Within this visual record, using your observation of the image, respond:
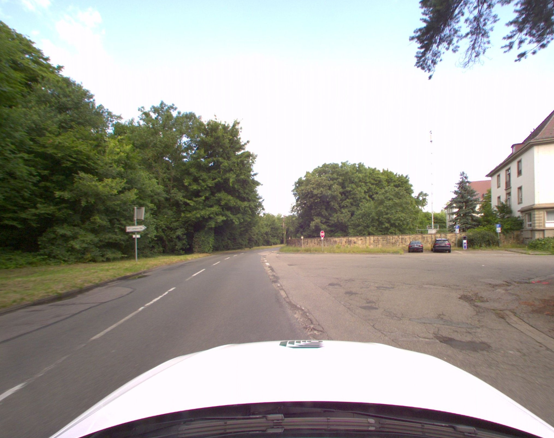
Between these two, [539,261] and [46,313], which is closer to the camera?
[46,313]

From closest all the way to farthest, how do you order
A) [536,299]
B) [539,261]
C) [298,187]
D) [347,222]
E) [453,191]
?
[536,299], [539,261], [453,191], [347,222], [298,187]

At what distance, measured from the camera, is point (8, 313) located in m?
6.70

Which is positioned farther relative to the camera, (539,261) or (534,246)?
(534,246)

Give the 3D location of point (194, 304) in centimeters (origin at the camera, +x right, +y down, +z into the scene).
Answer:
(-196, 203, 639)

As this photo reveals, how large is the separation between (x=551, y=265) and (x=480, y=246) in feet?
65.8

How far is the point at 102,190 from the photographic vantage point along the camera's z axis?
2060 cm

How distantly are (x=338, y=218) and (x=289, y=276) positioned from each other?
48216 millimetres

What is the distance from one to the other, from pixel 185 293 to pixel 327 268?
770 cm

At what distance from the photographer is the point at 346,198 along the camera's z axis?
67618 mm

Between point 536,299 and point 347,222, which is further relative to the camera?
point 347,222

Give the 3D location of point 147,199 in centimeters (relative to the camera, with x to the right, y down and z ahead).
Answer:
(-1371, -191, 2983)

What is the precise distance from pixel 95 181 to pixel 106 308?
16477 millimetres

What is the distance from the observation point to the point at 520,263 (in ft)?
47.0

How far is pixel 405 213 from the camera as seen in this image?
47.5 meters

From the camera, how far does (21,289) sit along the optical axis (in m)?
8.82

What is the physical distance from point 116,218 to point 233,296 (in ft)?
65.3

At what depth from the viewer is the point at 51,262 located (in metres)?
20.3

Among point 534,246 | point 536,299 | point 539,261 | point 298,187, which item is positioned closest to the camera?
point 536,299

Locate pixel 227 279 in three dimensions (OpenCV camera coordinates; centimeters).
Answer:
(-189, 236, 1042)

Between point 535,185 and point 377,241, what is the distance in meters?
19.2

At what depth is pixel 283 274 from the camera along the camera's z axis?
11.8 meters

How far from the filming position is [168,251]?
35195 mm
